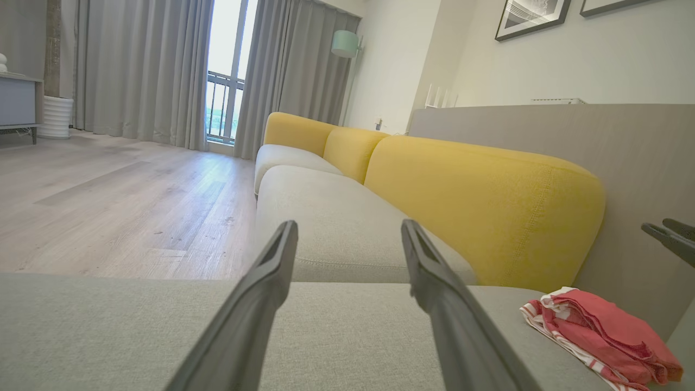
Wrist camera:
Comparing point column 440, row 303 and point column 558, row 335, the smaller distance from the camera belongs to point column 440, row 303.
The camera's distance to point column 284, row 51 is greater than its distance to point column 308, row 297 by 9.4 feet.
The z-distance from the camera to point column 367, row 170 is 5.7 feet.
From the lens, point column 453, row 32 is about 5.9 feet away.
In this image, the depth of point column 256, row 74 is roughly 10.5 feet.
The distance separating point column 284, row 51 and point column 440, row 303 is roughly 12.4 feet.
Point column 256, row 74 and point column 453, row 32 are 7.7 feet apart.
